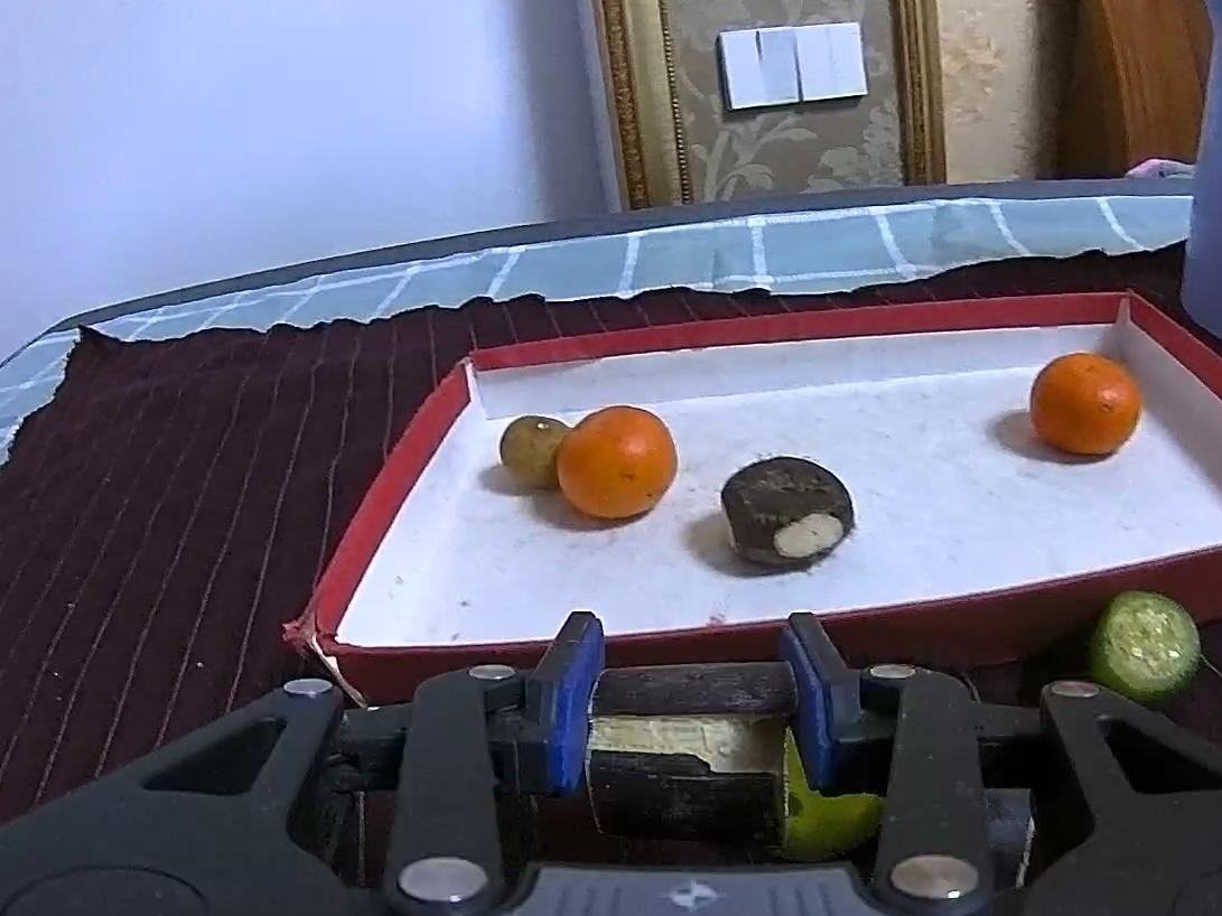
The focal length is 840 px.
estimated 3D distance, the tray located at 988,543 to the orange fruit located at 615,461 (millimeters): 130
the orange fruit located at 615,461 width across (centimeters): 4.3
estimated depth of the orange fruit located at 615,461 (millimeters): 290
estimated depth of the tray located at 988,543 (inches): 10.5
